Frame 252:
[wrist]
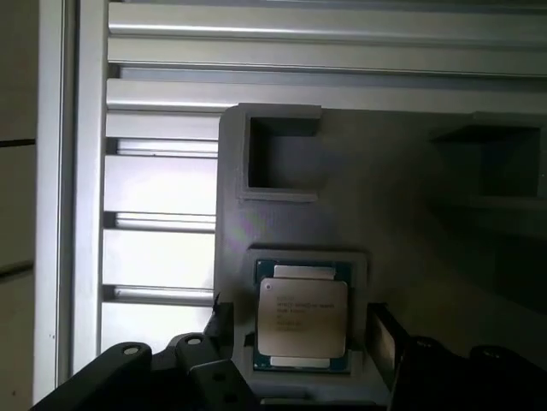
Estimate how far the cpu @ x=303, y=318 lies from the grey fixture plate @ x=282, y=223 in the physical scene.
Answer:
4.7 centimetres
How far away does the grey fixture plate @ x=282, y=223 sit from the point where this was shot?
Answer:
17.2 centimetres
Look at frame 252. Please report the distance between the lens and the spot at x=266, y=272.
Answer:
16.1 centimetres
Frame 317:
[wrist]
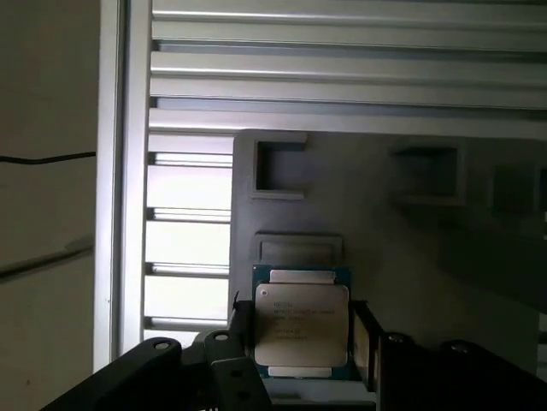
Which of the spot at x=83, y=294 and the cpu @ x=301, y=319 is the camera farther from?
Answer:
the spot at x=83, y=294
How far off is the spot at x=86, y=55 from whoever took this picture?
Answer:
104.8 centimetres
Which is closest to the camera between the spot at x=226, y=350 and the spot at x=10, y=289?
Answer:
the spot at x=226, y=350
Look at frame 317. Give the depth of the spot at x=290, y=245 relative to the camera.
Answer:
22.2 centimetres
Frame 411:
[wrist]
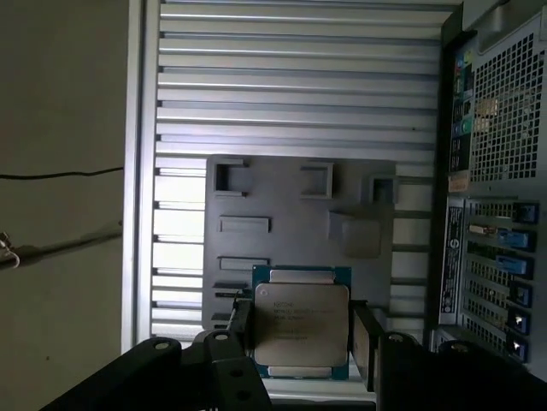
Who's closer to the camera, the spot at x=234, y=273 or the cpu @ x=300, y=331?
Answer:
the cpu @ x=300, y=331
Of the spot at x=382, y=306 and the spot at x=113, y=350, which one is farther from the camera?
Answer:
the spot at x=113, y=350
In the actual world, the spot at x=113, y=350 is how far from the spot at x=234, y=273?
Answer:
111.8 centimetres
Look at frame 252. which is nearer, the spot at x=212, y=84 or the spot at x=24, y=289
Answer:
the spot at x=212, y=84
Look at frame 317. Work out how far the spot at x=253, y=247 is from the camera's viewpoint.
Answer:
22.6 centimetres
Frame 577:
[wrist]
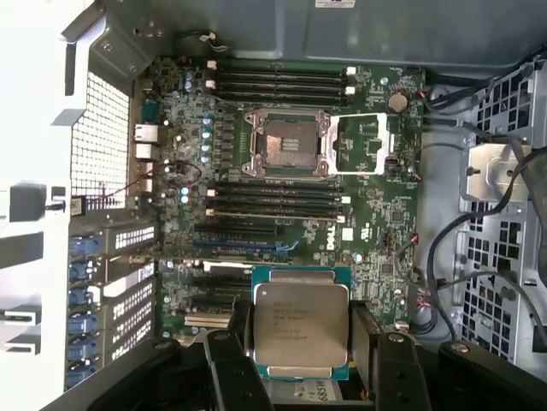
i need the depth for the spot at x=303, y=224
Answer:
37.5 centimetres
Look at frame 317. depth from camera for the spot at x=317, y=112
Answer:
23.8 centimetres
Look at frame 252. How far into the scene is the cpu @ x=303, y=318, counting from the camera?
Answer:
15.9 centimetres
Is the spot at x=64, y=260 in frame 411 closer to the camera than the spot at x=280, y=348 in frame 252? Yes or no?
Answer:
no
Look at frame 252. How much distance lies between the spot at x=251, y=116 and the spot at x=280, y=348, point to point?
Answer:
10.6 centimetres
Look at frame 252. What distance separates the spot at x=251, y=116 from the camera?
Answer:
13.4 centimetres
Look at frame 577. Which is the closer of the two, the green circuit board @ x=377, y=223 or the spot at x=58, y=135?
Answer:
the spot at x=58, y=135
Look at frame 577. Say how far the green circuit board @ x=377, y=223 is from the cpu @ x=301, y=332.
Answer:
24.8 centimetres
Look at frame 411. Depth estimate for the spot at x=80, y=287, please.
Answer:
124.6 centimetres
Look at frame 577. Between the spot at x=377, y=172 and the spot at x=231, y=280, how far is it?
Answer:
19.5 centimetres
